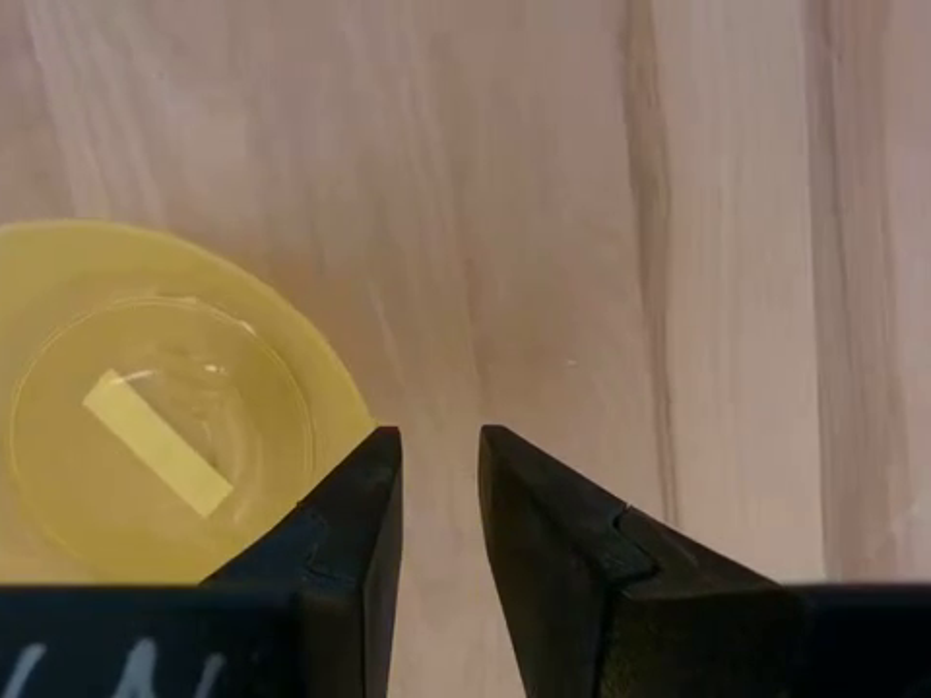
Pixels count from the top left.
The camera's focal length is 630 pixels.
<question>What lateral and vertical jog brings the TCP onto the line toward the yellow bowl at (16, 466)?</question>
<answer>Left: 108mm, down: 28mm.</answer>
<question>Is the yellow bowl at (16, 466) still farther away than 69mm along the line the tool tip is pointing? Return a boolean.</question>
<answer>False</answer>
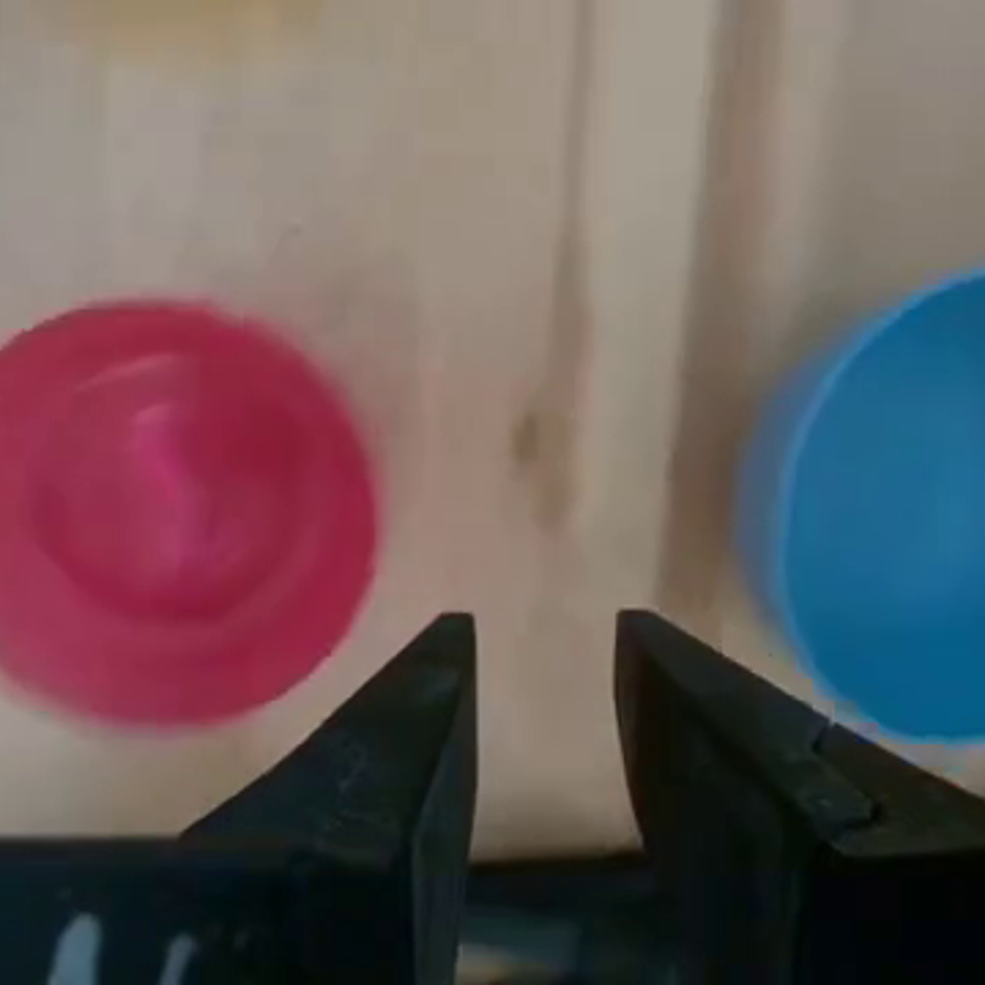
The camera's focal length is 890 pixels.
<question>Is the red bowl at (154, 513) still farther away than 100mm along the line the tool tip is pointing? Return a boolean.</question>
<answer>True</answer>
